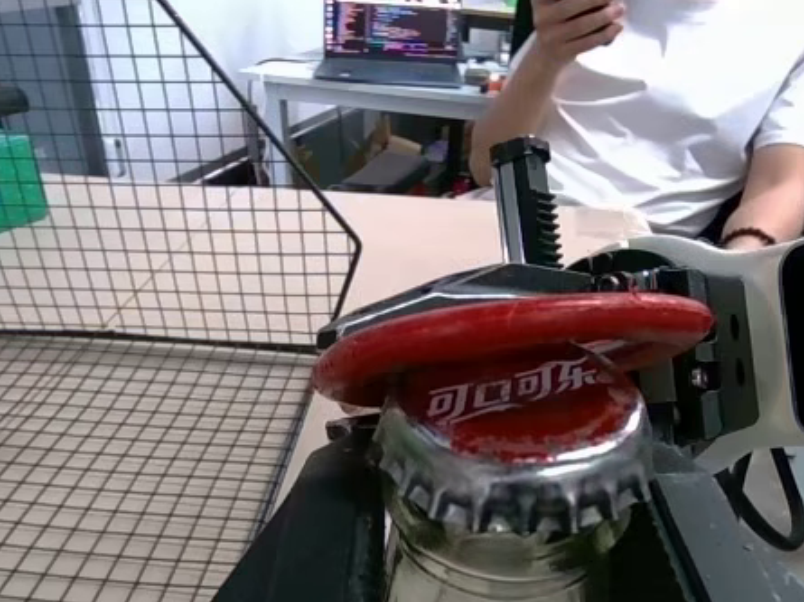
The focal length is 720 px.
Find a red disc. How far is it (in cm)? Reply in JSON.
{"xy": [647, 328], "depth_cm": 7.5}
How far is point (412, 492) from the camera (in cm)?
6.7
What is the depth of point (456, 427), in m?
0.067
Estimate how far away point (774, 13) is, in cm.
89.7
